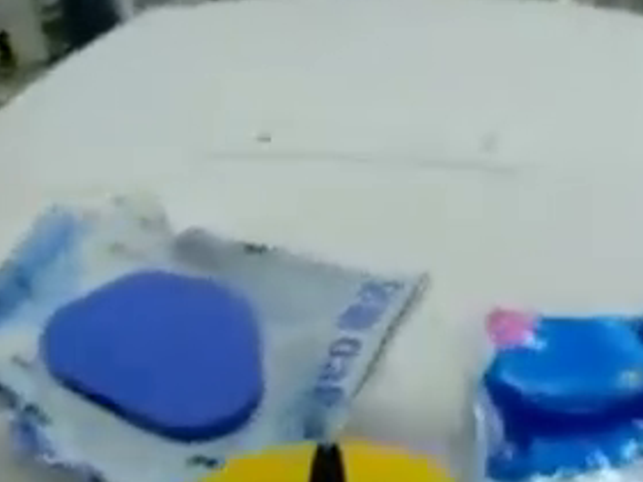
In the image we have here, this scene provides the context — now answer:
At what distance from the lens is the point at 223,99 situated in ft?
1.700

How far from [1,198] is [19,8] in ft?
13.524

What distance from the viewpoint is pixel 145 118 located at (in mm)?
513

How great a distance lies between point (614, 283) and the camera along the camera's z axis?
0.267 m

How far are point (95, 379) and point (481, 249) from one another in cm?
23.9

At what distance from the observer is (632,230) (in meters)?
0.300

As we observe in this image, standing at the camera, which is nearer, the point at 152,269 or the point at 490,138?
the point at 152,269

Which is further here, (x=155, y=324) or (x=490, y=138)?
(x=490, y=138)

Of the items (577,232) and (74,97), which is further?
(74,97)

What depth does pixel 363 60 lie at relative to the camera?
0.564 metres

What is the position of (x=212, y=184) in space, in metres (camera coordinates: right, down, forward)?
(-0.089, -0.046, 0.391)

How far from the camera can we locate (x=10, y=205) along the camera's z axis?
410mm

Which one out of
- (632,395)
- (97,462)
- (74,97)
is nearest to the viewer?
(97,462)

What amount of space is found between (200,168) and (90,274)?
0.669ft

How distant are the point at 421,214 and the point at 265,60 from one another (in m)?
0.372

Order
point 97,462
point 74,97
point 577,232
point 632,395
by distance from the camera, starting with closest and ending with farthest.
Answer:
point 97,462 < point 632,395 < point 577,232 < point 74,97

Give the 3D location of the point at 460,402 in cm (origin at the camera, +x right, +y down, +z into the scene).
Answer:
(6.8, 8.0, 22.5)

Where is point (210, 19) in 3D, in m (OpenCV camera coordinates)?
(-0.204, -0.406, 0.813)

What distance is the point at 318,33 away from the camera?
2.200 ft

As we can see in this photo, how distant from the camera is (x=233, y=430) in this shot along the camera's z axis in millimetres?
163

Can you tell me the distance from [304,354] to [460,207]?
0.652ft

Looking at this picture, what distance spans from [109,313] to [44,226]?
0.234 feet

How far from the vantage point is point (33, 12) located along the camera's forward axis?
326.0cm
